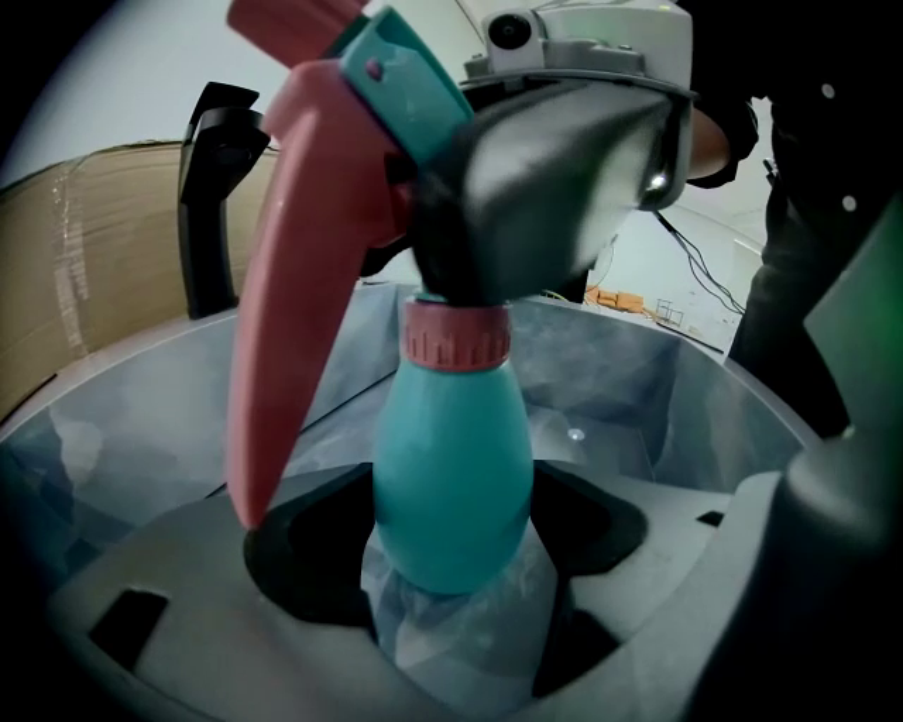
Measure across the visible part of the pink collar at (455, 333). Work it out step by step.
Actual span ≈ 1.6 cm
Opposite edges: (452, 371), (458, 308)
Span in the image = √((458 - 452)² + (371 - 308)²) = 63 px
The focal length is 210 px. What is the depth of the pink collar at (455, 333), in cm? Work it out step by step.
Depth = focal length · actual span / span in the image = 210 · 1.6 / 63 = 5.3 cm
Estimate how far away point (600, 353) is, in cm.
20.3
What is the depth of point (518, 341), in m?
0.241
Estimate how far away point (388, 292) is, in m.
0.274
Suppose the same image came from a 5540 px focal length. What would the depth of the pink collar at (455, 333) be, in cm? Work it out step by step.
Depth = focal length · actual span / span in the image = 5540 · 1.6 / 63 = 140.7 cm
